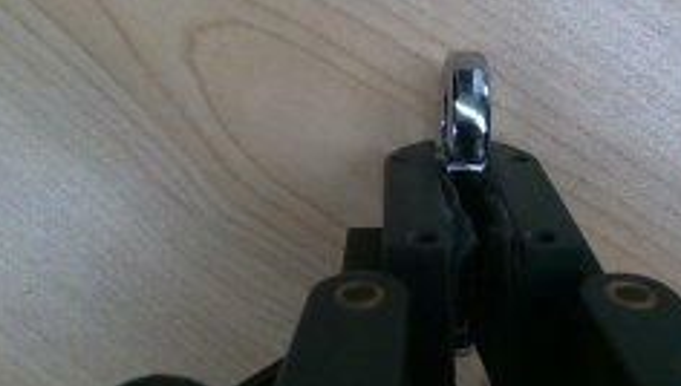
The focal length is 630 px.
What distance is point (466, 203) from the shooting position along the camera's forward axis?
89 mm

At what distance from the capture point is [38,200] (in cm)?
11.8

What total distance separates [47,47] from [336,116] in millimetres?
52

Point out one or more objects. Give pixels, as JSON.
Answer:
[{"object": "shiny metal ring", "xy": [466, 108]}]

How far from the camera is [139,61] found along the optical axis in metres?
0.113

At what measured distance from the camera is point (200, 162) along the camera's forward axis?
0.375ft

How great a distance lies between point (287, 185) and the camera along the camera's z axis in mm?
113

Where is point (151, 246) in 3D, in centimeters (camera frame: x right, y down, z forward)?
(-3.3, 0.9, 11.7)

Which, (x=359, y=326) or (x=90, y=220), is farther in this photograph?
(x=90, y=220)

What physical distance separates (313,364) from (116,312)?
6.8cm

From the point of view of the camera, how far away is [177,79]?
0.113 meters

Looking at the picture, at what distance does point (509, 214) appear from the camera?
0.079m

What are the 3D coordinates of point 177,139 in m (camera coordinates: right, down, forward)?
(-0.028, -0.010, 0.114)

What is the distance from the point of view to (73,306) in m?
0.119

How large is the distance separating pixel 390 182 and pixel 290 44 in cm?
3.7

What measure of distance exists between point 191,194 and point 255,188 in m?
0.011

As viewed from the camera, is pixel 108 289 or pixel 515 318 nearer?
pixel 515 318
